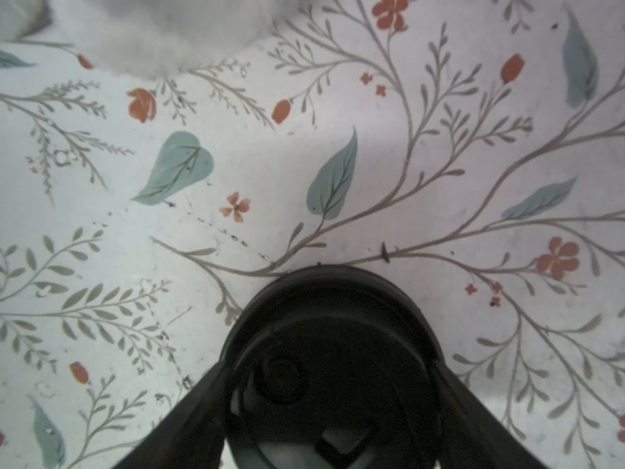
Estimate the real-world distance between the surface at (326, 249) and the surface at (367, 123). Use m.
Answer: 0.049
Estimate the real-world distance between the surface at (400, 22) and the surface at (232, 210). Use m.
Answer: 0.093
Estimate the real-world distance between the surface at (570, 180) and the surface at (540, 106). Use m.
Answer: 0.029
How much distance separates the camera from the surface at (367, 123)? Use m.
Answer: 0.100
